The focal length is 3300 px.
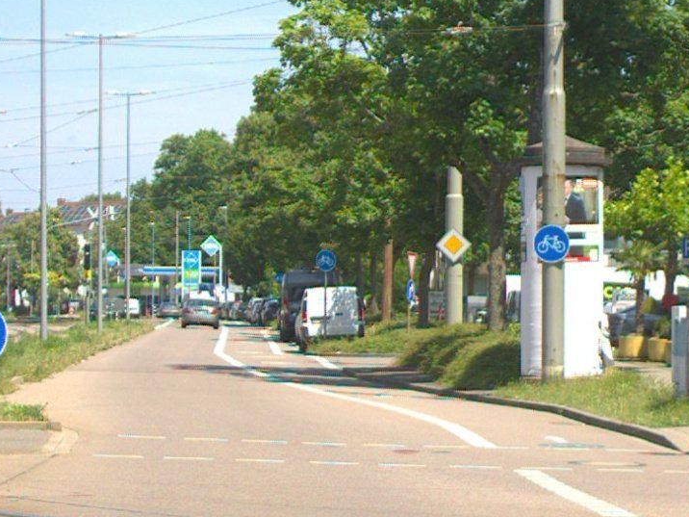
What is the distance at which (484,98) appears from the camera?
60244 mm

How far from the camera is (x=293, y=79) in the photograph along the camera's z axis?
69.9m

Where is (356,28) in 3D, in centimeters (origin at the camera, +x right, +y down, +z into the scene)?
(23, -458, 6621)

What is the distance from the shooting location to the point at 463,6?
62.5 meters

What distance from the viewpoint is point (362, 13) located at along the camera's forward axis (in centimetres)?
6523

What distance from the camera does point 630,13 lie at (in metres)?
59.9

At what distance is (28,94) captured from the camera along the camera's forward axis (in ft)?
113

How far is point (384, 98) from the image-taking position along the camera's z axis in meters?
72.6

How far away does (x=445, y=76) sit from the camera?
61.0m

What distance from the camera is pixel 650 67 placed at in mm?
61458
